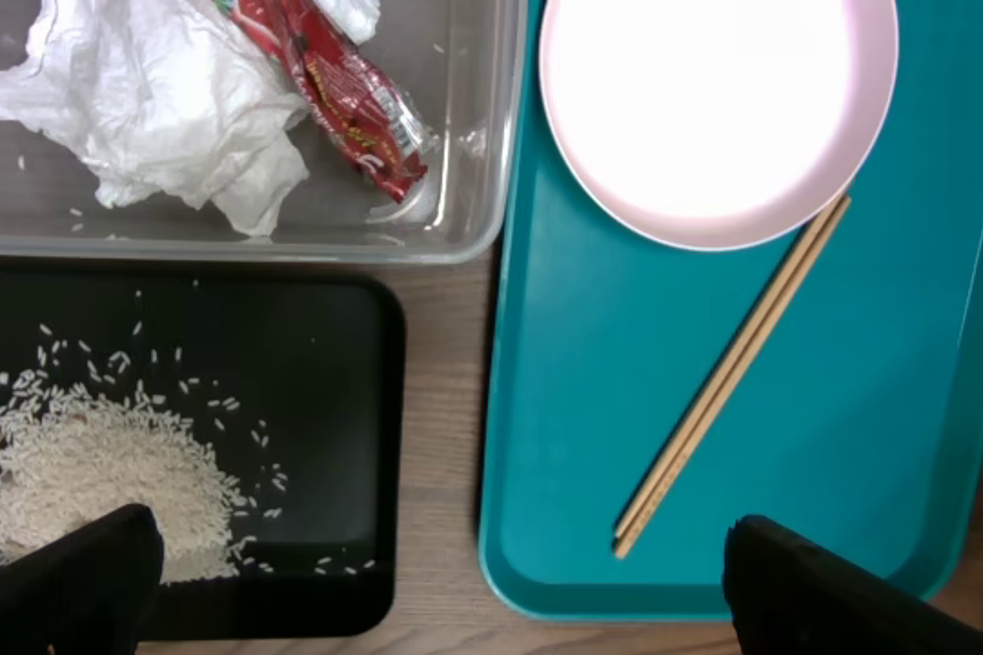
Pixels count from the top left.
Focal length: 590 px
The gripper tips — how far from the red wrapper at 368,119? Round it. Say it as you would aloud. twenty-two centimetres
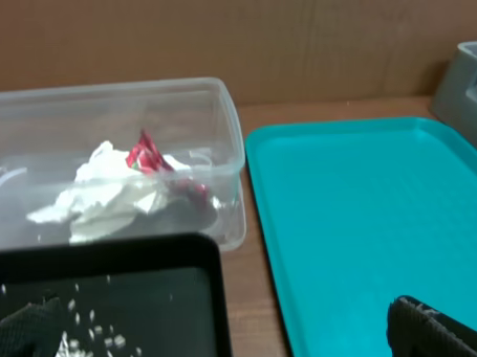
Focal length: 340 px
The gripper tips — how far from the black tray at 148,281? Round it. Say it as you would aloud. twenty-four centimetres
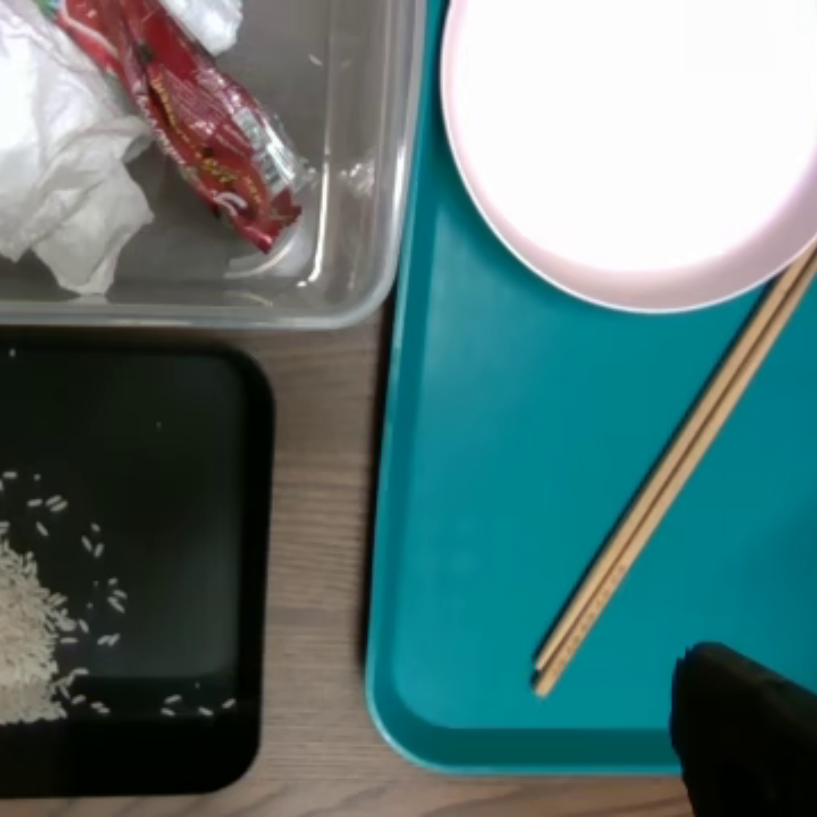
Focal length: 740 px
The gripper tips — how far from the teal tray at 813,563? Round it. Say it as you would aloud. thirty-six centimetres
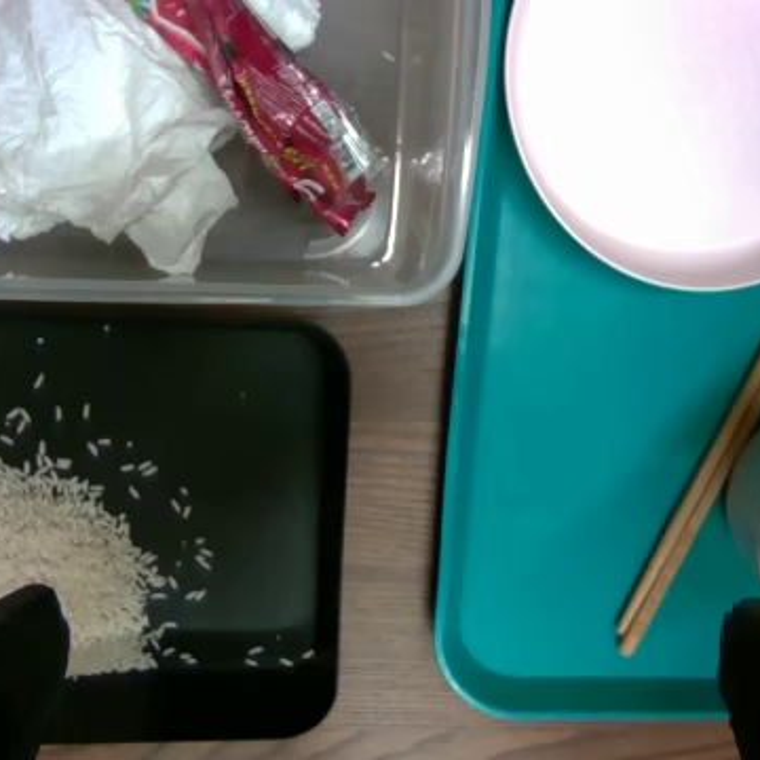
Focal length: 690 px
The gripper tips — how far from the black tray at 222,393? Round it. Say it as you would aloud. twenty-three centimetres
